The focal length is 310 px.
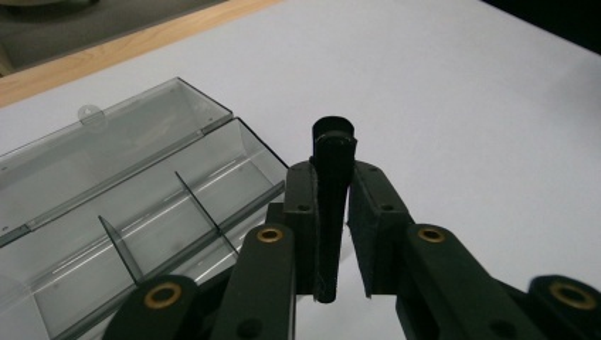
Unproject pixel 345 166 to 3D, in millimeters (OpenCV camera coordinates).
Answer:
(13, -1, 93)

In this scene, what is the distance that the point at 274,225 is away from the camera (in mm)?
73

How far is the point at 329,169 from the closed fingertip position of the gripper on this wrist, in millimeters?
22

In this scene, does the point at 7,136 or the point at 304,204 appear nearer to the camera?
the point at 304,204

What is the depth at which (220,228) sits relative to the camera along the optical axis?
0.736 feet

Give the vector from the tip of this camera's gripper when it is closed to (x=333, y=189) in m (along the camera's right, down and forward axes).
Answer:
(0.001, -0.002, -0.018)

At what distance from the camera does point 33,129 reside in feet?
0.940

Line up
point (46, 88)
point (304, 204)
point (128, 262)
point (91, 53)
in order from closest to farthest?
1. point (304, 204)
2. point (128, 262)
3. point (46, 88)
4. point (91, 53)

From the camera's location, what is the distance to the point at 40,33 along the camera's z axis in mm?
1322

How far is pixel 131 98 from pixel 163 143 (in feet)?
0.246

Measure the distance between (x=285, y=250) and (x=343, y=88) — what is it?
292 mm

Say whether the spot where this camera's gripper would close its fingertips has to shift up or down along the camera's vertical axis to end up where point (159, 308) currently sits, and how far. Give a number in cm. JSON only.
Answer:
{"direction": "down", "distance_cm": 1.7}

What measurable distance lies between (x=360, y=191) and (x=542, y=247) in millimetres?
234

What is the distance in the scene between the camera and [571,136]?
306 mm

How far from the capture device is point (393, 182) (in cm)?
26.9

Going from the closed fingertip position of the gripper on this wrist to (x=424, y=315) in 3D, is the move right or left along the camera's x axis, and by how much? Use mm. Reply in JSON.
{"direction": "right", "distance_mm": 17}

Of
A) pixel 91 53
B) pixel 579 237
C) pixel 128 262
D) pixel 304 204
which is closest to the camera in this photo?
pixel 304 204

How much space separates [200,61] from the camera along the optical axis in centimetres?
34.8

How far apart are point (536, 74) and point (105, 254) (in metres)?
0.475

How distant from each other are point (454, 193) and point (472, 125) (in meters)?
0.090

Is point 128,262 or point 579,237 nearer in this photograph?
point 128,262

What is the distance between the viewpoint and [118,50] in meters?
0.379

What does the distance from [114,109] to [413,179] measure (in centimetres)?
29.3

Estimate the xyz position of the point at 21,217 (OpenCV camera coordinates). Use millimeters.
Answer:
(-215, 36, 236)

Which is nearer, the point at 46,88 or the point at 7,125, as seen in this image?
the point at 7,125

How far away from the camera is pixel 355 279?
221 mm

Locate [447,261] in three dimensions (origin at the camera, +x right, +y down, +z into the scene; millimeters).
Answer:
(29, 18, 62)
